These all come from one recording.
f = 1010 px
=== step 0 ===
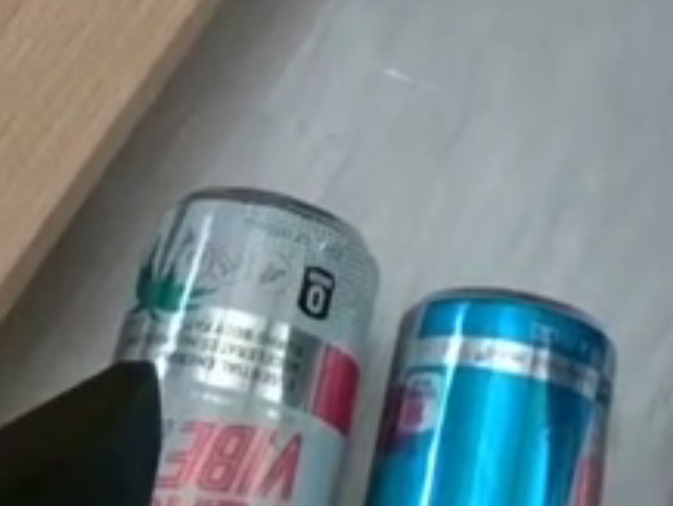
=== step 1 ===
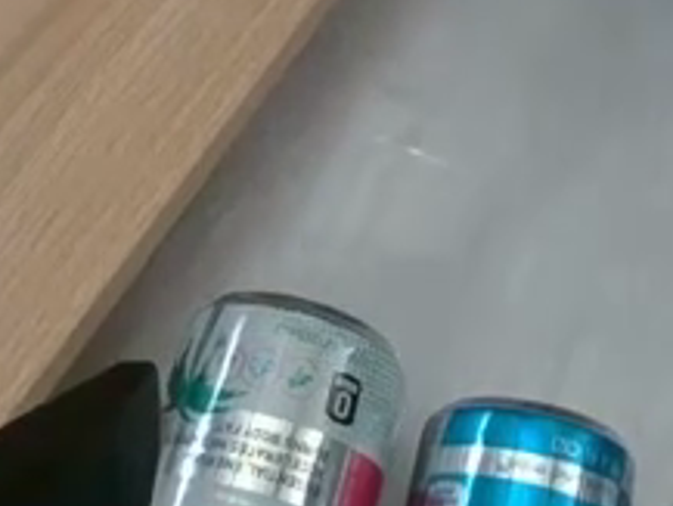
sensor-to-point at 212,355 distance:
23 cm.
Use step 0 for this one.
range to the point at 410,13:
31 cm.
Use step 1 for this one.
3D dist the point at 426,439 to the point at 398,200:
9 cm.
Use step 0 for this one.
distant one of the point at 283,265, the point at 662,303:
The point at 662,303.
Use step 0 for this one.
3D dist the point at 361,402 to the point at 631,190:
10 cm.
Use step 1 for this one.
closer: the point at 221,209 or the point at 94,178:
The point at 94,178.
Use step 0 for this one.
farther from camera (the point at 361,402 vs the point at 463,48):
The point at 463,48.
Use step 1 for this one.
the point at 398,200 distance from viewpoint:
31 cm.
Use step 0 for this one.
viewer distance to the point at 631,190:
29 cm.
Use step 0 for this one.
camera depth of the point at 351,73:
31 cm.
